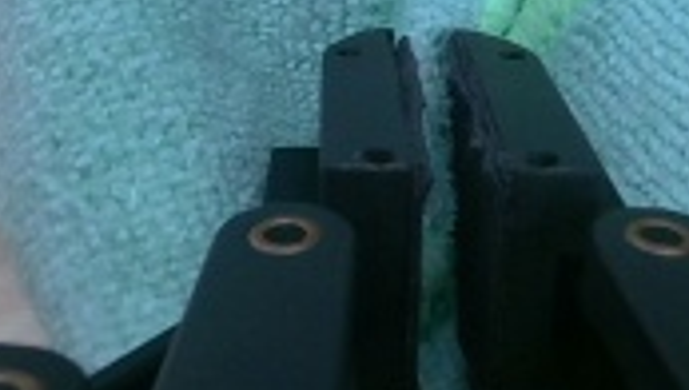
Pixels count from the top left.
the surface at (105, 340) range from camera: 0.101 m.
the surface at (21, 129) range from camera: 0.105 m.
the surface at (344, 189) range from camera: 0.082 m.
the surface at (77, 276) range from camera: 0.102 m.
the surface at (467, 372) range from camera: 0.093 m.
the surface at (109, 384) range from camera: 0.069 m.
